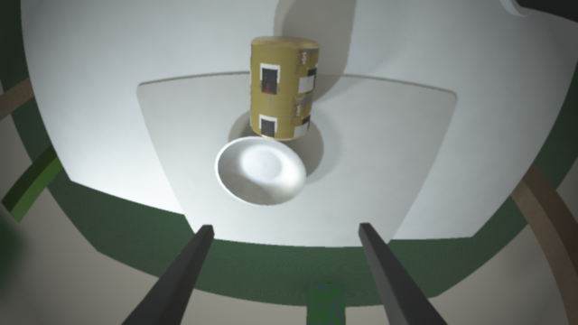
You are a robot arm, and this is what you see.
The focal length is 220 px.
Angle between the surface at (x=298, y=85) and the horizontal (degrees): 30
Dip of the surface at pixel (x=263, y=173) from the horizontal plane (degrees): 0
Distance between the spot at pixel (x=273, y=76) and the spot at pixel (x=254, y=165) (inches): 7.5
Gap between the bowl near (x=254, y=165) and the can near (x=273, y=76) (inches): 0.9
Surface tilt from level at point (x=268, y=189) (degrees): 32
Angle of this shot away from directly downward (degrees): 38
